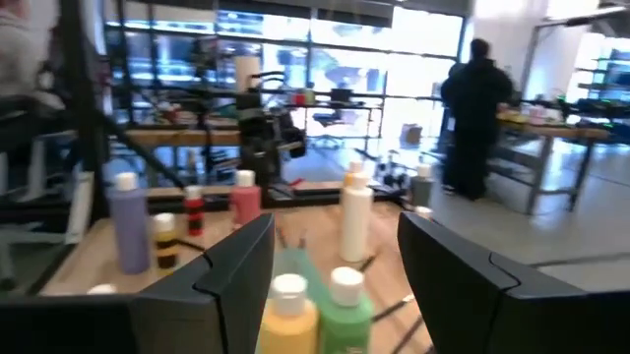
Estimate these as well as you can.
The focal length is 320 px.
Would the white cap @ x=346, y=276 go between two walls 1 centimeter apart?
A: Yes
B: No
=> B
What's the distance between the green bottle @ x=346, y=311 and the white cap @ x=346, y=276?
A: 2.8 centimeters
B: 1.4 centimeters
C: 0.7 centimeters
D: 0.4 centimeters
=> A
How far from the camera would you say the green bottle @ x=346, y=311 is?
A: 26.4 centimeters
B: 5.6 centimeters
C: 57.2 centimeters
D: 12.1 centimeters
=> A
